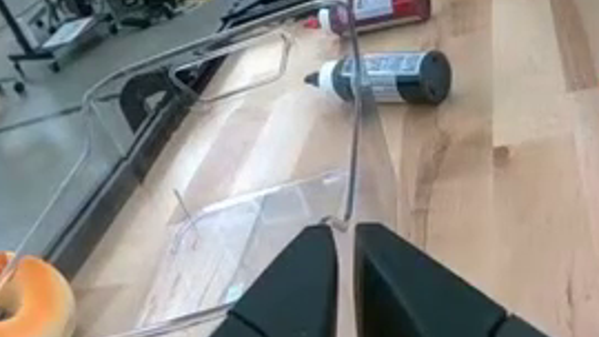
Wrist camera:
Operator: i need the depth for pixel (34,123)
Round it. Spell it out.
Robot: Three hundred sixty-nine centimetres.
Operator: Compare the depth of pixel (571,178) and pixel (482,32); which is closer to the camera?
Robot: Pixel (571,178).
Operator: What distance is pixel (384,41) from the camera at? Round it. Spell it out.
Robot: Sixty centimetres.
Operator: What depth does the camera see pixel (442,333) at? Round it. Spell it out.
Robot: Seven centimetres.
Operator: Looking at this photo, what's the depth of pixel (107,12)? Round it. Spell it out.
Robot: Four hundred forty-one centimetres.
